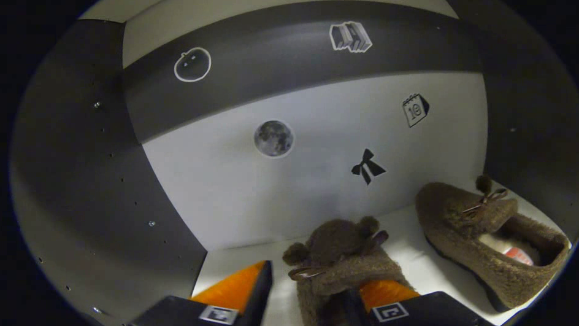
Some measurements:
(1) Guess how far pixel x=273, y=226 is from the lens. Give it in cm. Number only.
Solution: 24.2
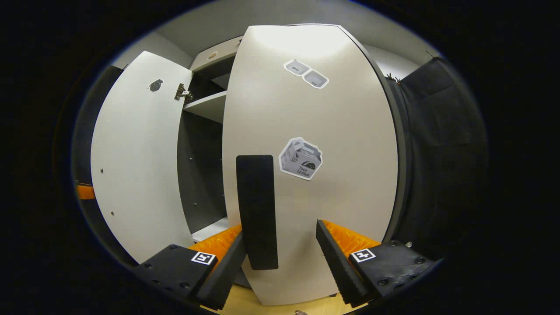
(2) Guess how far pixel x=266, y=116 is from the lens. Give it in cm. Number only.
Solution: 16.8
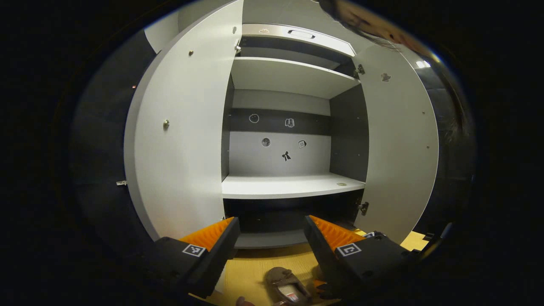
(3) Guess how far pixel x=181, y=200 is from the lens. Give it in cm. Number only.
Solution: 12.0
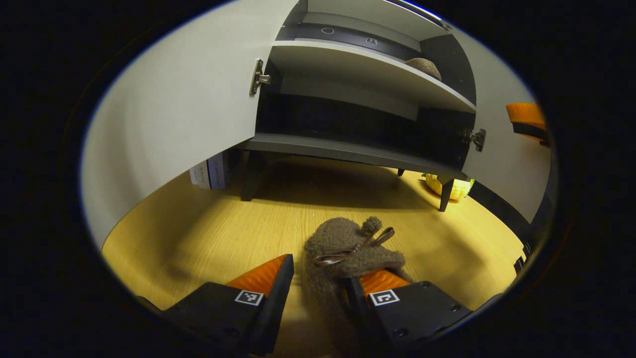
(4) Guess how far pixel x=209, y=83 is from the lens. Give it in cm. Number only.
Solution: 7.8
